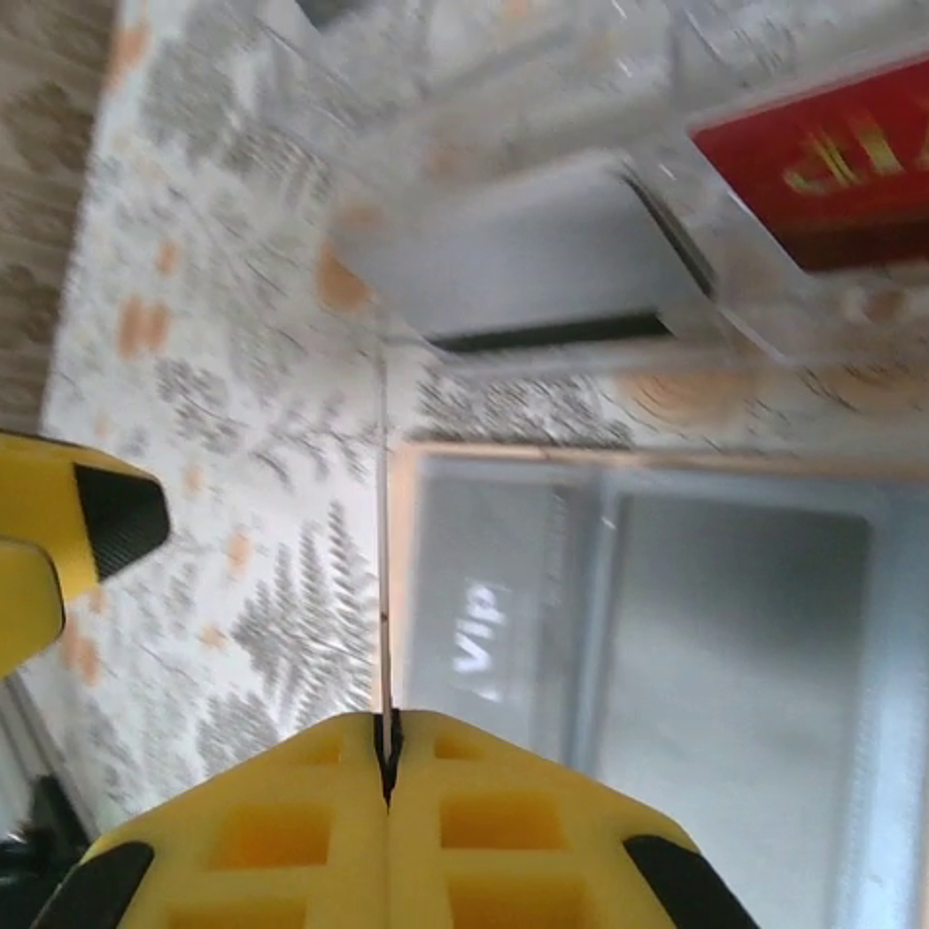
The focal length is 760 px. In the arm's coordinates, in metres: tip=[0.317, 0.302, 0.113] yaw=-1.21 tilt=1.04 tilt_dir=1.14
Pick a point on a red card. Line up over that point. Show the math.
Red card: at (866, 155)
Going straight down, the gripper lands at: (738, 701)
Gap right in the image: about 0.046 m
Gap up in the image: about 0.084 m
Image right, in the arm's axes = (cos(yaw), sin(yaw)) = (cos(-1.21), sin(-1.21)) = (0.353, -0.936)
Image up, in the arm's axes = (-sin(yaw), cos(yaw)) = (0.936, 0.353)
Move = gap right * image right + gap up * image up = 0.046 * (0.353, -0.936) + 0.084 * (0.936, 0.353) = (0.095, -0.013) m
Goal = tip + move = (0.317, 0.302) + (0.095, -0.013) = (0.412, 0.289) m
Length of the move = sqrt(0.095^2 + (-0.013)^2) = 0.096 m
Lined up before the move (within 0.02 m)? 0.096 >= 0.02, so no
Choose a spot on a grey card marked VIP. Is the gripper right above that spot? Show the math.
Grey card marked VIP: at (479, 649)
Going straight down, the gripper lands at: (738, 701)
Gap right in the image: about -0.068 m
Gap up in the image: about 0.010 m
Image right, in the arm's axes = (cos(yaw), sin(yaw)) = (cos(-1.21), sin(-1.21)) = (0.353, -0.936)
Image up, in the arm's axes = (-sin(yaw), cos(yaw)) = (0.936, 0.353)
Move = gap right * image right + gap up * image up = -0.068 * (0.353, -0.936) + 0.010 * (0.936, 0.353) = (-0.015, 0.067) m
Goal = tip + move = (0.317, 0.302) + (-0.015, 0.067) = (0.302, 0.369) m
Length of the move = sqrt((-0.015)^2 + 0.067^2) = 0.069 m
Lined up (within 0.02 m)? 0.069 >= 0.02, so no
